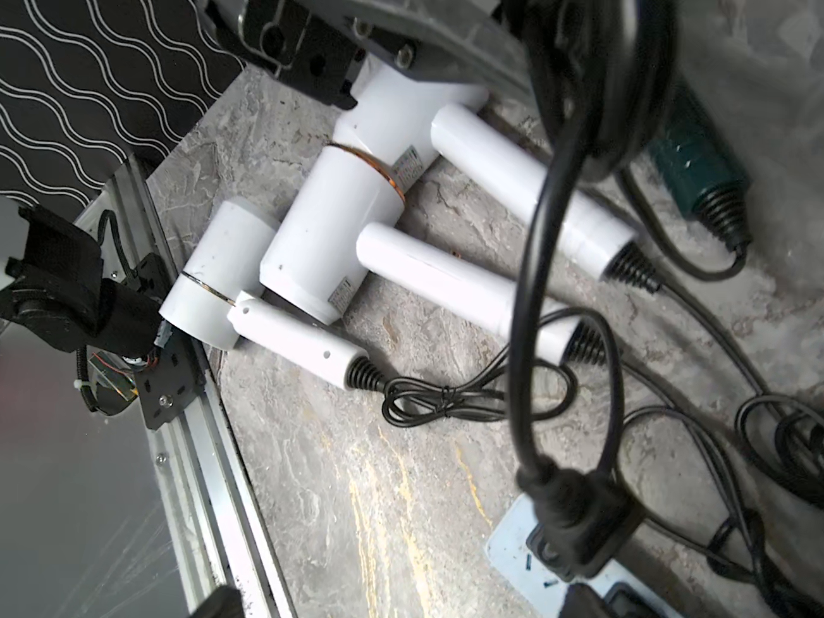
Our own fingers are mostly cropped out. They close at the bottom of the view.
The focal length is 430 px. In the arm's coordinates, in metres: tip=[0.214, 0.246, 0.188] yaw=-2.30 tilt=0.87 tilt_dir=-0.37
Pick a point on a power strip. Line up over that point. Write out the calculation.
Power strip: at (513, 552)
Where the gripper would land: (520, 562)
Offset right in the image ≈ -0.004 m
Offset up in the image ≈ 0.006 m
Image right, in the arm's axes = (cos(yaw), sin(yaw)) = (cos(-2.30), sin(-2.30)) = (-0.666, -0.746)
Image up, in the arm's axes = (-sin(yaw), cos(yaw)) = (0.746, -0.666)
Move = offset right * image right + offset up * image up = -0.004 * (-0.666, -0.746) + 0.006 * (0.746, -0.666) = (0.007, -0.001) m
Target = tip + move = (0.214, 0.246) + (0.007, -0.001) = (0.221, 0.245) m
Distance to move = sqrt(0.007^2 + (-0.001)^2) = 0.007 m
Lined up to begin with (within 0.02 m)? 0.007 < 0.02, so yes
